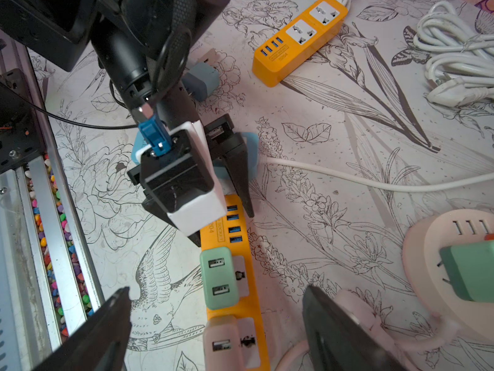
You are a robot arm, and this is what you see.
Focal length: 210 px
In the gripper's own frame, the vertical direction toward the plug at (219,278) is down.
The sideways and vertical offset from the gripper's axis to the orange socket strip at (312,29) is 14 centimetres to the right and 14 centimetres up.
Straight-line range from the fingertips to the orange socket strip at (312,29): 37 centimetres.
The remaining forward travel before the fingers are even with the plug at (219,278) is 5 centimetres.
